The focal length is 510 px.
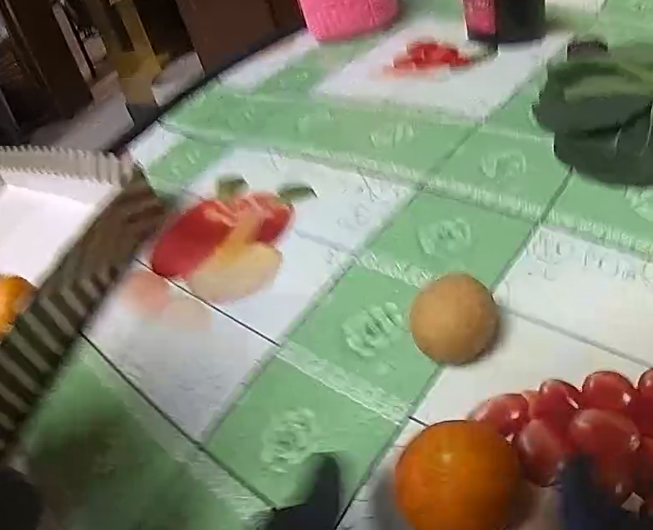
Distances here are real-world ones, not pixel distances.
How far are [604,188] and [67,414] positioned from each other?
24.8cm

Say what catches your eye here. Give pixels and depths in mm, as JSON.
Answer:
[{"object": "small orange", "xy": [456, 481], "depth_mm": 105}, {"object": "round tan fruit", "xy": [454, 318], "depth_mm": 143}]

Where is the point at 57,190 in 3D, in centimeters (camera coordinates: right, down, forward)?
(-18.4, -5.4, 31.2)

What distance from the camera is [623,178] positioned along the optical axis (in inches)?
7.42

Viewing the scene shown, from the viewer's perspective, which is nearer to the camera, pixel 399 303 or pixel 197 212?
pixel 399 303

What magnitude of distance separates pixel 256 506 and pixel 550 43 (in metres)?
0.327

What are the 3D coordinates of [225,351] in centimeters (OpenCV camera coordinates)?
(-3.9, 3.2, 19.2)

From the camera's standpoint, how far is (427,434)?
0.383 ft

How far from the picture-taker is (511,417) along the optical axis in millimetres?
136

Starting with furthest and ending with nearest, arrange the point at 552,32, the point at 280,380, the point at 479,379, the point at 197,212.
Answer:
1. the point at 552,32
2. the point at 197,212
3. the point at 280,380
4. the point at 479,379

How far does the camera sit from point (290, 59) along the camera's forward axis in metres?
0.393

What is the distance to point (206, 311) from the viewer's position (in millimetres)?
211

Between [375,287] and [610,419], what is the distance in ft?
0.314

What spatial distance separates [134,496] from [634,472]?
161mm

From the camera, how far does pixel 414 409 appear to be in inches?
5.87

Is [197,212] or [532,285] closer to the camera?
[532,285]

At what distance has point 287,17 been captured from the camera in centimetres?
133.2

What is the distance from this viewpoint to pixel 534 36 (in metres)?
0.307
